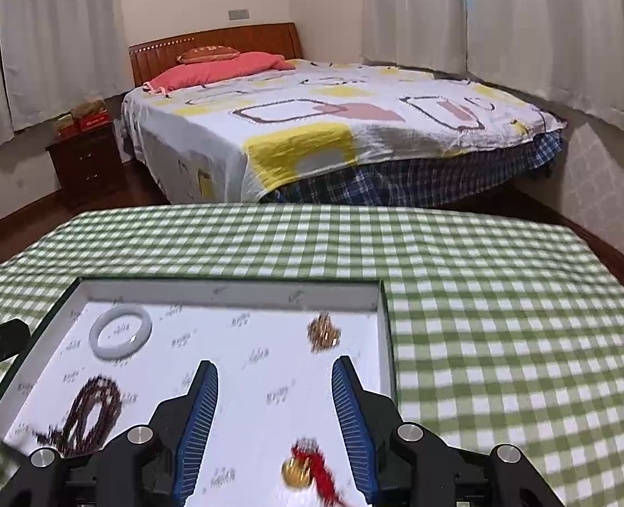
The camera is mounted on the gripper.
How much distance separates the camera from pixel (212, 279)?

Approximately 31.7 cm

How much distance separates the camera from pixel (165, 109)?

Approximately 107.2 cm

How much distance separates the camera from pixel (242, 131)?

Approximately 62.1 cm

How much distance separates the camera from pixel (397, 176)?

Approximately 73.6 cm

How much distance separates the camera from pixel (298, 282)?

Approximately 30.9 cm

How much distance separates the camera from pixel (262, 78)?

Approximately 161.8 cm

